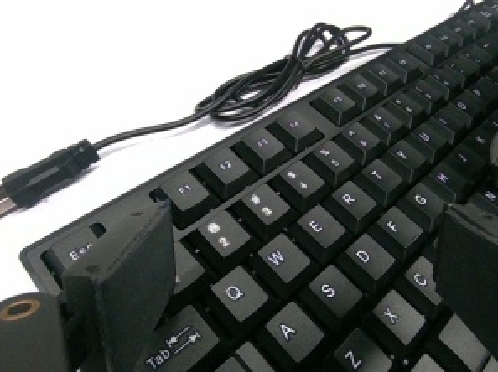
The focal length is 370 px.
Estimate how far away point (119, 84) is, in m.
0.189
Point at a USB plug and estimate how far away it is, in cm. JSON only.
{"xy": [49, 175], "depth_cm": 13.8}
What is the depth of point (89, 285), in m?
0.060
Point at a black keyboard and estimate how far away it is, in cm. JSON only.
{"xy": [309, 319], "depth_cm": 11.1}
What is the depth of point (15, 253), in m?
0.129
